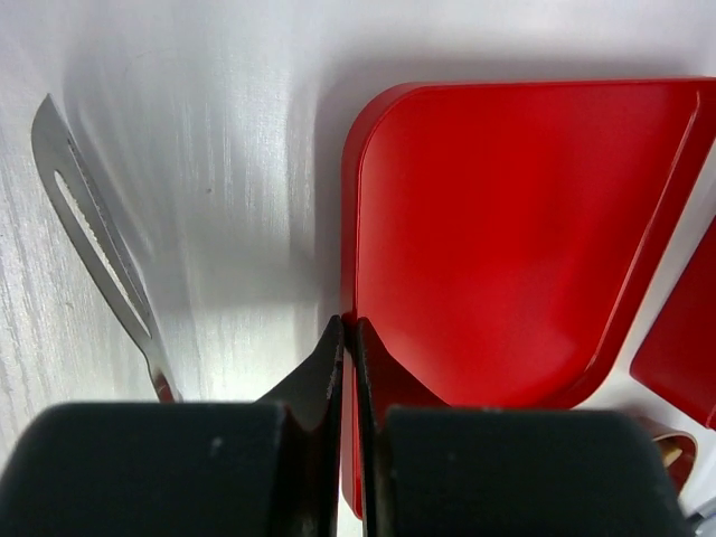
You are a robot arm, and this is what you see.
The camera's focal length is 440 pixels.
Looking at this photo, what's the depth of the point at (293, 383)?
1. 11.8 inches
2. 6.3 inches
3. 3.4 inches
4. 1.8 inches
3
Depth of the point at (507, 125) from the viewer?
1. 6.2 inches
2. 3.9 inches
1
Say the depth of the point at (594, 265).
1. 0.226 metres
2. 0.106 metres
1
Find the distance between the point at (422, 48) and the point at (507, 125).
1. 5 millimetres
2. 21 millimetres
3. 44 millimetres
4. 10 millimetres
3
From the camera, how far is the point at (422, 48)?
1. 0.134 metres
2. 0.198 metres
1
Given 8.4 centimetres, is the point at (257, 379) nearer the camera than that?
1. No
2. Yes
1
